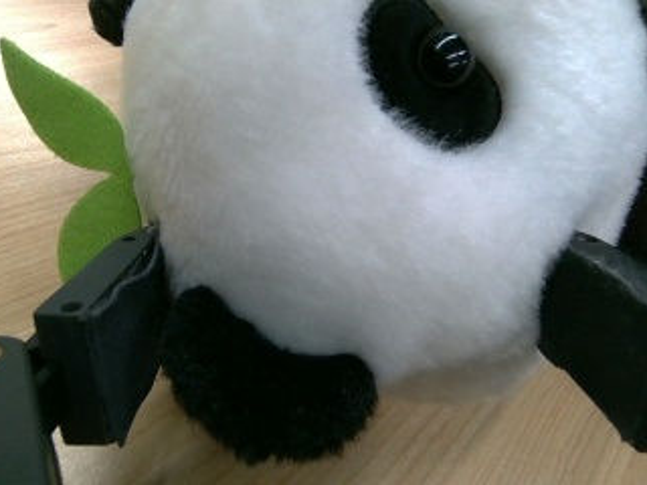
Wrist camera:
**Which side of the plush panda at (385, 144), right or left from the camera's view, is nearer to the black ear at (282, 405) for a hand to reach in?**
left

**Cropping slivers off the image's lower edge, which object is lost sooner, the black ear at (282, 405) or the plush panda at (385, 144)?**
the black ear

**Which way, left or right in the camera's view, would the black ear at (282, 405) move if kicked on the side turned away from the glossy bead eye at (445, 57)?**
right

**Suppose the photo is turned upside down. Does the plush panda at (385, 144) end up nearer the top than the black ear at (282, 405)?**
no

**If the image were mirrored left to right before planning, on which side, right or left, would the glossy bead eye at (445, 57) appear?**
left

